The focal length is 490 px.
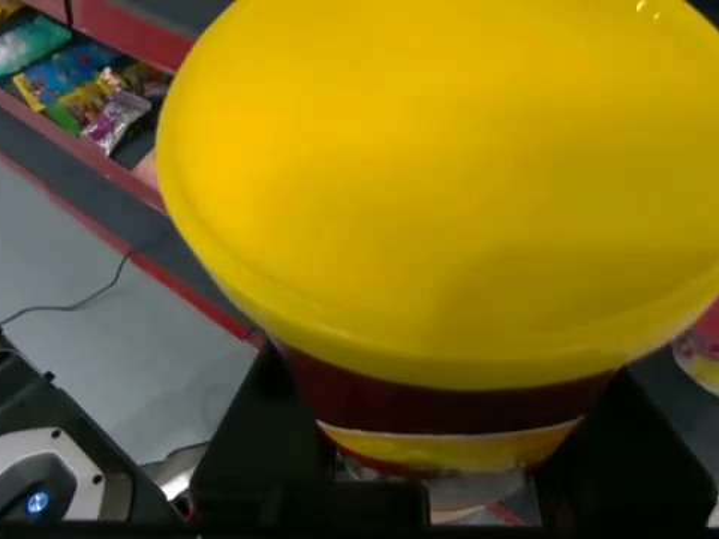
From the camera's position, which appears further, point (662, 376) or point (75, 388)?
point (75, 388)

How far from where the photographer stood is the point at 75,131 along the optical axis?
1.055m

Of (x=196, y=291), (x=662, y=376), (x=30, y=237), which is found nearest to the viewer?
(x=662, y=376)

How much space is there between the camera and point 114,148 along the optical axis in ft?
3.364

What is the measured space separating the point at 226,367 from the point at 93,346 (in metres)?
0.386

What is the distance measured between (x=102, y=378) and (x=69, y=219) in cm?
54.7

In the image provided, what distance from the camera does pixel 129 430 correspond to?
48.81 inches

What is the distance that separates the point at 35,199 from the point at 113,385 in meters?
0.722

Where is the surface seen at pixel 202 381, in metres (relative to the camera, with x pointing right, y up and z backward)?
(-0.398, -0.285, -1.272)

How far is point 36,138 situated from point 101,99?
0.736m

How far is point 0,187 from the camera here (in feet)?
5.408

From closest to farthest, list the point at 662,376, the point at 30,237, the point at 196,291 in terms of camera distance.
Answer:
1. the point at 662,376
2. the point at 196,291
3. the point at 30,237

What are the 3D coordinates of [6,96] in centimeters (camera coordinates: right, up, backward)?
(-79.0, 38.9, -114.0)

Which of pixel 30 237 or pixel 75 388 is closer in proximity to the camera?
pixel 75 388

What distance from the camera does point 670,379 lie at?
672 millimetres

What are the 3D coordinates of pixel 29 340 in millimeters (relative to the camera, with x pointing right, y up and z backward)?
(-905, -196, -1390)

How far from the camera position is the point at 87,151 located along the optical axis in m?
1.053

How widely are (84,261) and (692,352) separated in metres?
1.515

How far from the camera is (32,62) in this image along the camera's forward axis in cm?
118.7

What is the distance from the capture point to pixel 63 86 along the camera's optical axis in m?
1.114

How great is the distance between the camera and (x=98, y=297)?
4.672ft

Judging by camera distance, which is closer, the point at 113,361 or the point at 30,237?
the point at 113,361

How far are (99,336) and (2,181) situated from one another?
0.717m
